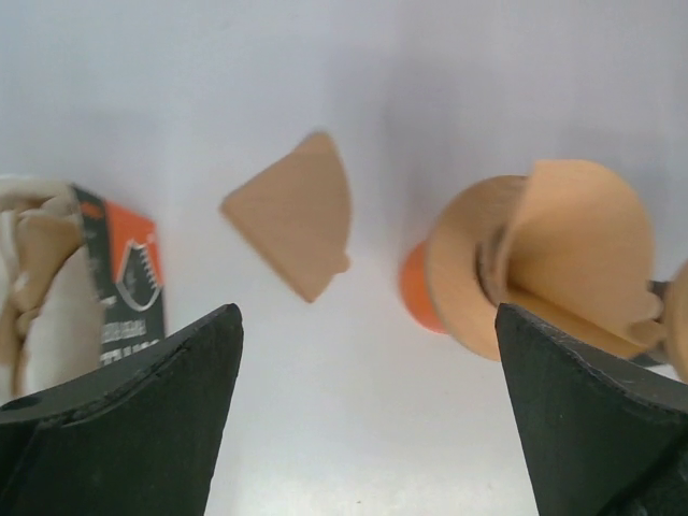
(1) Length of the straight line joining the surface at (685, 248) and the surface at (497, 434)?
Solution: Just about 0.282 meters.
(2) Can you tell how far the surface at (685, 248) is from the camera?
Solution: The surface at (685, 248) sits about 0.459 meters away.
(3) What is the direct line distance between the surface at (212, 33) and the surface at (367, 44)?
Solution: About 0.143 meters, straight-line.
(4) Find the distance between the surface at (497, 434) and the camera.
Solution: It's about 0.410 meters away.
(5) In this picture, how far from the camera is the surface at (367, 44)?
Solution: That's 0.443 meters.
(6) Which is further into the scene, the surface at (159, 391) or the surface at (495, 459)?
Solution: The surface at (495, 459) sits farther back.
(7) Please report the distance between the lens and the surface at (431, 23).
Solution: It's roughly 0.455 meters from the lens.
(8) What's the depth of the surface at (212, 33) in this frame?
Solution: Its depth is about 0.426 meters.
